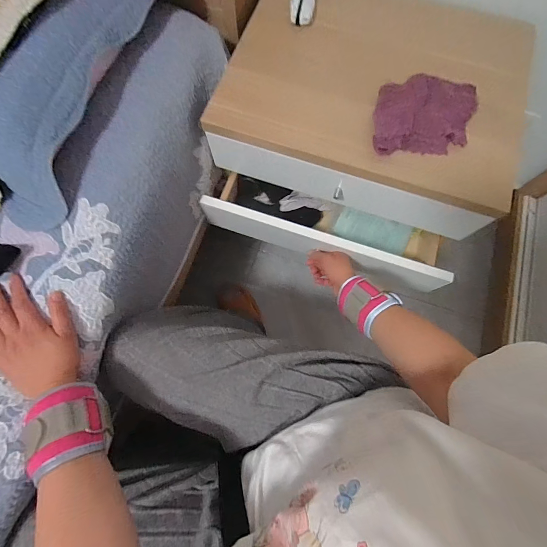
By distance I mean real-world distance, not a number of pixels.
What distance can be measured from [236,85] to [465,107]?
1.211ft

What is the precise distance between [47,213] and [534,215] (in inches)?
45.17

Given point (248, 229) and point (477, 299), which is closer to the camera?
point (248, 229)

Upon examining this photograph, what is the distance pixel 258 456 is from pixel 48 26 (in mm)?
603

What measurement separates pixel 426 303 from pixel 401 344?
1.970 ft

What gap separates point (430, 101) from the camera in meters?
0.462

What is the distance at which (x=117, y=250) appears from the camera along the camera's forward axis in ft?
1.452

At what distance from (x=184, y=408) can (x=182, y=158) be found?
1.292 feet

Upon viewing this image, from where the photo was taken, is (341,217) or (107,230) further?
(341,217)

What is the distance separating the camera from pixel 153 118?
0.459 m

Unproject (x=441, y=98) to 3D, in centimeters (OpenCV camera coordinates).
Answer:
(26.2, -27.4, 46.6)

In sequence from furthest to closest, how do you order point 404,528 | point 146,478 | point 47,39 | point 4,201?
point 146,478 → point 4,201 → point 47,39 → point 404,528

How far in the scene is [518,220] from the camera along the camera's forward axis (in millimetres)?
897

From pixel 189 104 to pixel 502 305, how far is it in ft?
3.091

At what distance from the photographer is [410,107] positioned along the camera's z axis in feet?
1.486

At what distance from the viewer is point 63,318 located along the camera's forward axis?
407mm

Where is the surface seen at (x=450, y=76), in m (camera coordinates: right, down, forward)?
(0.286, -0.319, 0.481)

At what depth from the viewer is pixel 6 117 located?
363 mm

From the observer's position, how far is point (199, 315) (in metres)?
0.685

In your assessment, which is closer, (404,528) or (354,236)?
(404,528)

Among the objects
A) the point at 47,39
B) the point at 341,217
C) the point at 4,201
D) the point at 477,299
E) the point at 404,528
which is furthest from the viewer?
the point at 477,299

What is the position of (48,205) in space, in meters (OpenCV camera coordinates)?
(-0.300, -0.092, 0.411)

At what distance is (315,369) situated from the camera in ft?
1.475
